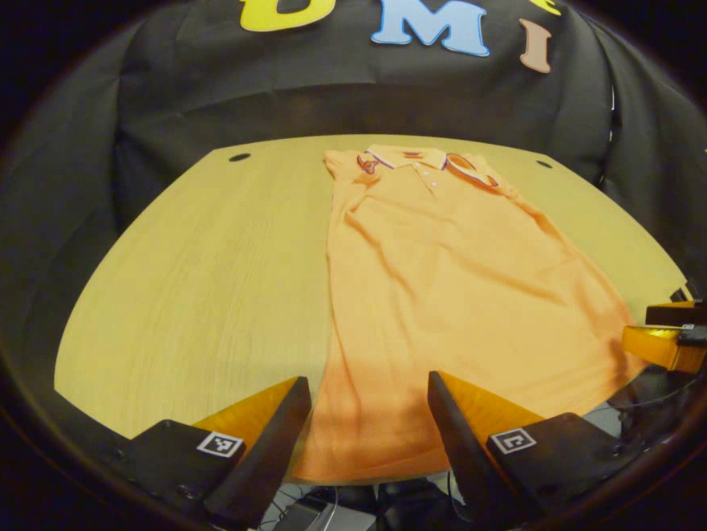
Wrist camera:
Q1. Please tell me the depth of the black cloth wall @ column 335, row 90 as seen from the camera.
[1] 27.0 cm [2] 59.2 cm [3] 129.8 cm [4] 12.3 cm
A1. 2

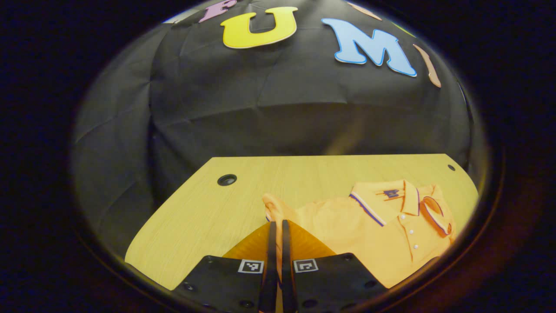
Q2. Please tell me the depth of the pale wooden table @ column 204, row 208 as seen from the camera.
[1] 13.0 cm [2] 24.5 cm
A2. 2

